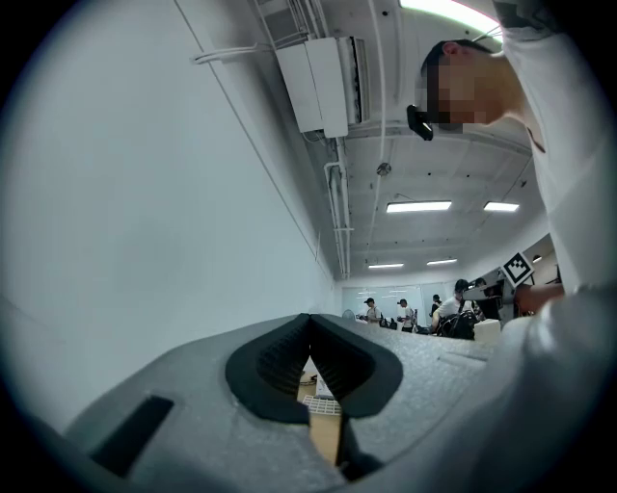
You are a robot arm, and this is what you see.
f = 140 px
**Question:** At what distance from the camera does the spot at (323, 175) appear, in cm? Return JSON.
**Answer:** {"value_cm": 264}

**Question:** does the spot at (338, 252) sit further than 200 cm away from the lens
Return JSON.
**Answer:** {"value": true}

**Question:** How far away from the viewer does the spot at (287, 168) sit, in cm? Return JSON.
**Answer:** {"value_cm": 149}

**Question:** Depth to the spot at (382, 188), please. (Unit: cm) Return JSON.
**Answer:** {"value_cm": 281}

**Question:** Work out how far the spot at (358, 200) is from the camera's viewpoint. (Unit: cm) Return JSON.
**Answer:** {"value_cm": 330}

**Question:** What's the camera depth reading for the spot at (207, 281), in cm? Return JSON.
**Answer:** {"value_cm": 53}

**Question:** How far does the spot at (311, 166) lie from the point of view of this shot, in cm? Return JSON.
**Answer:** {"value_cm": 203}

